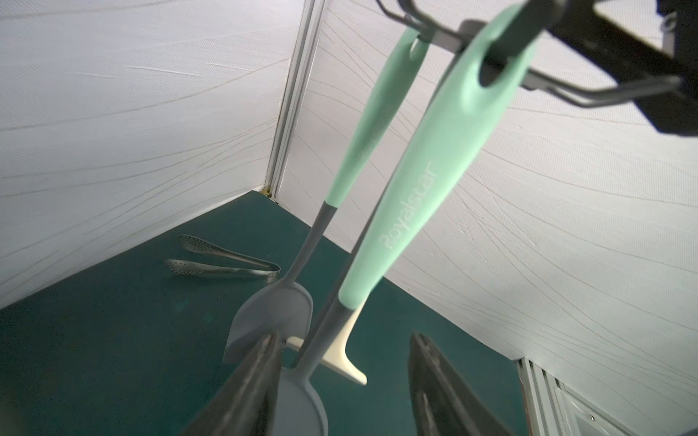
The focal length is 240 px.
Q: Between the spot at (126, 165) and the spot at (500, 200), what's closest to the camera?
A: the spot at (126, 165)
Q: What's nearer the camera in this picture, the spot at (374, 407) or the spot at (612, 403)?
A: the spot at (374, 407)
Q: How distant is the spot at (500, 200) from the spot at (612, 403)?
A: approx. 46.7cm
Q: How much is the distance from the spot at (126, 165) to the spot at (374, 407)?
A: approx. 47.4cm
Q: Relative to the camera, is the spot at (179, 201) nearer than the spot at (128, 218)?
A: nope
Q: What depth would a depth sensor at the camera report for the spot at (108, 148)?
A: approx. 30.3cm
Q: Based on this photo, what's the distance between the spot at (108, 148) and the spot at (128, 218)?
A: approx. 11.5cm
